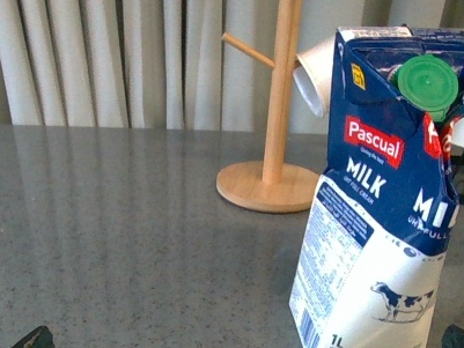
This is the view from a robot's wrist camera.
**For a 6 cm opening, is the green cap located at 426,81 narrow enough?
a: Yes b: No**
a

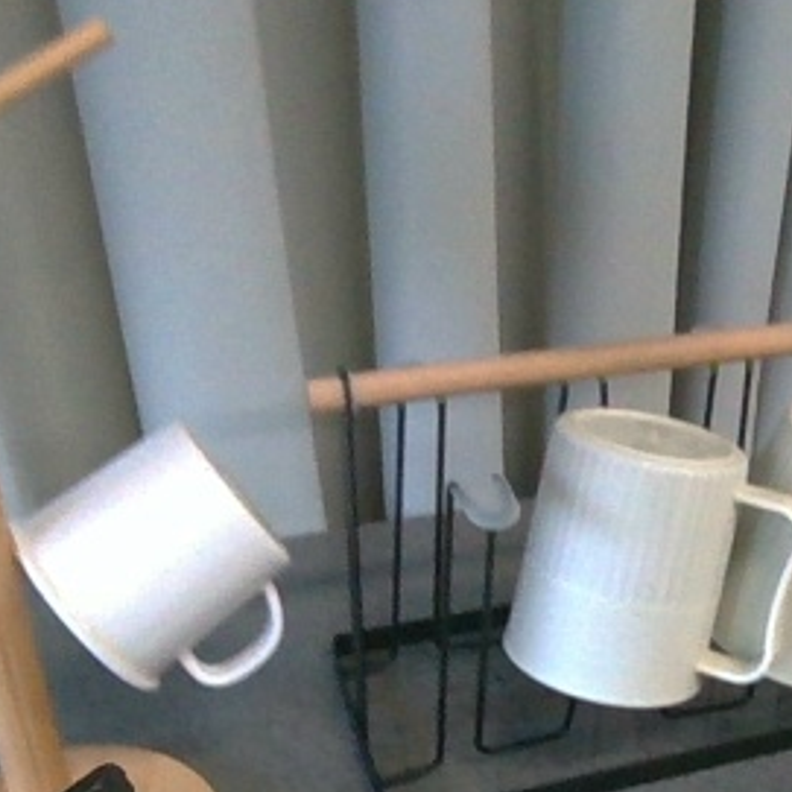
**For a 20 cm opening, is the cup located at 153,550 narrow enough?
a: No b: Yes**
b

